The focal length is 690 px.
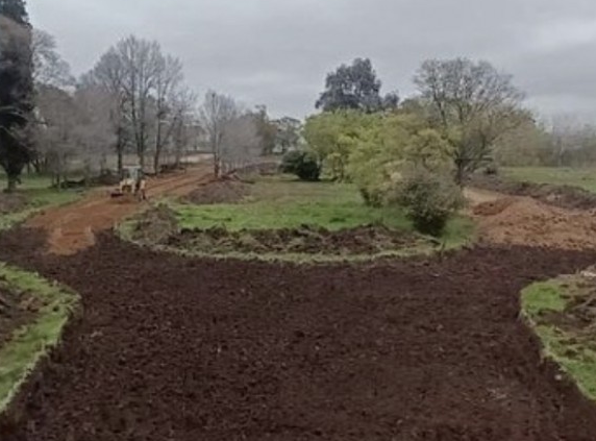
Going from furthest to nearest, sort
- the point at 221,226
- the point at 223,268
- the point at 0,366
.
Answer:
the point at 221,226 > the point at 223,268 > the point at 0,366

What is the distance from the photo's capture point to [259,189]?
43629mm

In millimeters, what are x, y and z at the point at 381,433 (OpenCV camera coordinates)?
(1120, 2874, 9433)

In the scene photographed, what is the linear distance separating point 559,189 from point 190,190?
74.3 feet

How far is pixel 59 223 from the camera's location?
26.5m

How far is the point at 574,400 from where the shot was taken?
412 inches

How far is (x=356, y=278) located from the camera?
704 inches

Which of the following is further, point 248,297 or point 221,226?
point 221,226

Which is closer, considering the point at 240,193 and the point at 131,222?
the point at 131,222

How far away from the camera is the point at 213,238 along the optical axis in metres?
22.3

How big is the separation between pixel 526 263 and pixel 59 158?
2936 centimetres

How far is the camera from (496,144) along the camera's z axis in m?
36.9

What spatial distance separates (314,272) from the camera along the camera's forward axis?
60.3 ft

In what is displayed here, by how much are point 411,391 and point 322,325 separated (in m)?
3.53

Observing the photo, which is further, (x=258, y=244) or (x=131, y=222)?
(x=131, y=222)

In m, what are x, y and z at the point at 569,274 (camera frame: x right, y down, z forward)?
(7.21, 1.44, 18.81)

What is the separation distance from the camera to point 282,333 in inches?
536

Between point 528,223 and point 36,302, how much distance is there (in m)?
19.8

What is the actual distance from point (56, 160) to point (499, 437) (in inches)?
1421

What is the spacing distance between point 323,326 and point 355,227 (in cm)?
1067

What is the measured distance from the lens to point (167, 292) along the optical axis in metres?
16.3

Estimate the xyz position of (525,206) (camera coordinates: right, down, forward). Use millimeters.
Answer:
(11028, -675, 34177)

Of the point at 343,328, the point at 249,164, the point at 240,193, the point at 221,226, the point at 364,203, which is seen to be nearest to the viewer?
the point at 343,328
